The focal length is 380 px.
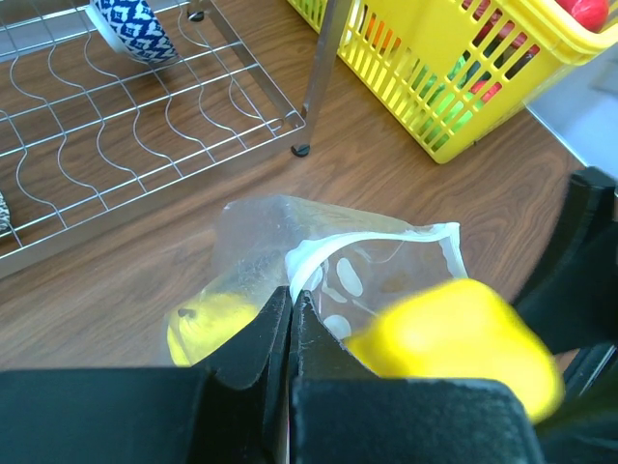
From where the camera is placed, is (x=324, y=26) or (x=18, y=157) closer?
(x=324, y=26)

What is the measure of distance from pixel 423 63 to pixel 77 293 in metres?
0.443

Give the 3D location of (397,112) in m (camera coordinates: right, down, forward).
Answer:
(0.112, -0.168, 0.514)

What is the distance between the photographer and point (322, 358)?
7.9 centimetres

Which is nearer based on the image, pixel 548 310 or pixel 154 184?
pixel 548 310

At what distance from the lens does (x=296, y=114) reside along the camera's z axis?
0.417 metres

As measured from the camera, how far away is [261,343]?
9.2 centimetres

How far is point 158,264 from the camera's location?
39.2 centimetres

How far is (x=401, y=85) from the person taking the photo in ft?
1.576

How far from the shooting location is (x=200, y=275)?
39.6 cm

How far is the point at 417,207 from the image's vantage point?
487mm

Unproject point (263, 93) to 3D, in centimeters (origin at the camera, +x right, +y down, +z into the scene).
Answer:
(-7.0, -19.0, 50.4)

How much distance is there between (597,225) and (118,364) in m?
0.382

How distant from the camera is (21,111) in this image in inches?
16.41

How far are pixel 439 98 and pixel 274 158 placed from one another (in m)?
0.208

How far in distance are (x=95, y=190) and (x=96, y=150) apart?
53mm

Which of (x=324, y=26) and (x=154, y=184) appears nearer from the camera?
(x=324, y=26)

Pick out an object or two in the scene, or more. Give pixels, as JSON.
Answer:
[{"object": "zip-top bag", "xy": [256, 231]}]
